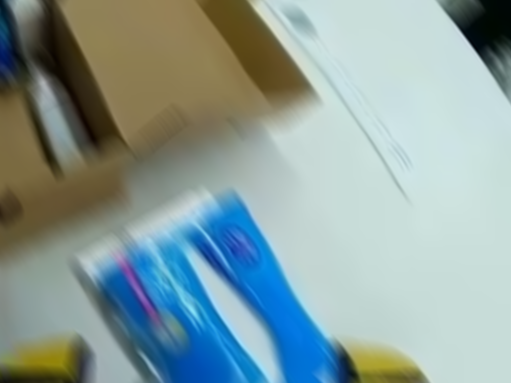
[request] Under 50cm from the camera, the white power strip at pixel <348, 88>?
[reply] Yes.
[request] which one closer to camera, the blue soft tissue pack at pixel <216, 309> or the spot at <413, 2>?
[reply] blue soft tissue pack at pixel <216, 309>
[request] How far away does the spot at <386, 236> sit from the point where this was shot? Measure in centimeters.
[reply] 33.1
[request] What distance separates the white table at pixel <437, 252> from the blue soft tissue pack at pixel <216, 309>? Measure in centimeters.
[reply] 30.0
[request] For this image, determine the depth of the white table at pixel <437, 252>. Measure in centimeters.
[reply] 36.0
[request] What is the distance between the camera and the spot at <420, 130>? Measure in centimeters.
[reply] 42.6
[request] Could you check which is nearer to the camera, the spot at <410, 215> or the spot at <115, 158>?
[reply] spot at <115, 158>
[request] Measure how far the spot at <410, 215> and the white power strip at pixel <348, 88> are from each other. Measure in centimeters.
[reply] 16.1
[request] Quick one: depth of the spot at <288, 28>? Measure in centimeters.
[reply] 38.8
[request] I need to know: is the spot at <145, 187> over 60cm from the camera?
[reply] No.
